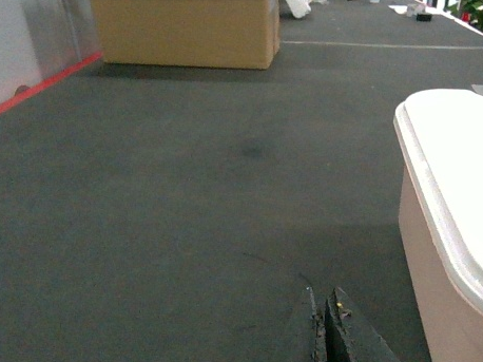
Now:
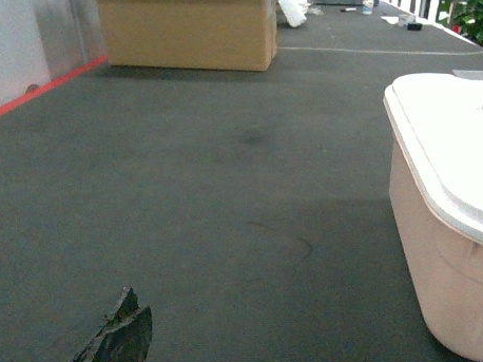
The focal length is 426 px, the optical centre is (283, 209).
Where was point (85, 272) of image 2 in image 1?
[61, 317]
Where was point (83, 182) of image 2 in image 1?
[67, 202]
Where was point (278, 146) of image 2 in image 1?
[279, 158]
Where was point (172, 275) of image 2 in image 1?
[156, 322]
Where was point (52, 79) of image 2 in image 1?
[43, 79]
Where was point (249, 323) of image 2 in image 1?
out of view
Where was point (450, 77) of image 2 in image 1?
[469, 94]
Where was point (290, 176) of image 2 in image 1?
[290, 196]
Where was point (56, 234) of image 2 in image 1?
[33, 268]
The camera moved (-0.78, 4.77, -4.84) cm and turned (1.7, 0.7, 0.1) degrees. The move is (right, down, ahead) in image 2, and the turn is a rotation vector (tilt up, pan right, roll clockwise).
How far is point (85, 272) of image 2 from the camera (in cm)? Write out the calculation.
In image 1: (61, 317)
Lens distortion: small
Without the rotation = (61, 317) rotated by (-1.7, -0.7, -0.1) degrees = (53, 332)
Disparity in y = 332 - 272 = 60 px
Pixels from centre = 332 - 209 = 123 px
Depth = (focal length * move down - pixels from centre * move ahead) / disparity = (426 * 4.77 - 123 * (-4.84)) / 60 = (2032.02 - (-595.32)) / 60 = 2627.34 / 60 = 43.8 cm
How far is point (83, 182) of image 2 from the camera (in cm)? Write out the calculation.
In image 1: (67, 202)
Lens distortion: small
Without the rotation = (67, 202) rotated by (-1.7, -0.7, -0.1) degrees = (60, 215)
Disparity in y = 215 - 182 = 33 px
Pixels from centre = 215 - 209 = 6 px
Depth = (focal length * move down - pixels from centre * move ahead) / disparity = (426 * 4.77 - 6 * (-4.84)) / 33 = (2032.02 - (-29.04)) / 33 = 2061.06 / 33 = 62.5 cm
